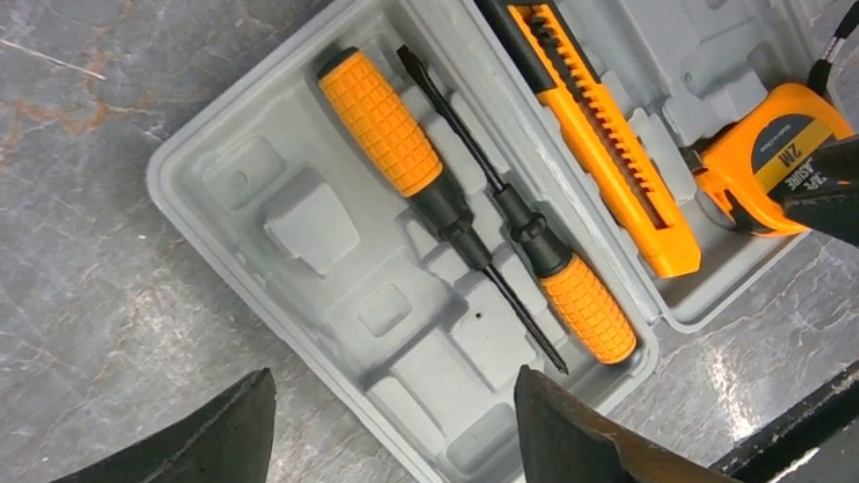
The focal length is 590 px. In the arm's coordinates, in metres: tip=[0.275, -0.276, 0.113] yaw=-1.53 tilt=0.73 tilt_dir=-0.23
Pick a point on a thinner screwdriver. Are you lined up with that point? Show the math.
Thinner screwdriver: pixel (367, 104)
Going straight down, the gripper lands at: (343, 314)
Gap right in the image: about 0.006 m
Gap up in the image: about 0.080 m
Image right, in the arm's axes = (cos(yaw), sin(yaw)) = (cos(-1.53), sin(-1.53)) = (0.041, -0.999)
Image up, in the arm's axes = (-sin(yaw), cos(yaw)) = (0.999, 0.041)
Move = gap right * image right + gap up * image up = 0.006 * (0.041, -0.999) + 0.080 * (0.999, 0.041) = (0.080, -0.003) m
New position = tip + move = (0.275, -0.276) + (0.080, -0.003) = (0.355, -0.279) m
Distance to move = sqrt(0.080^2 + (-0.003)^2) = 0.080 m
Lined up (within 0.02 m)? 0.080 >= 0.02, so no
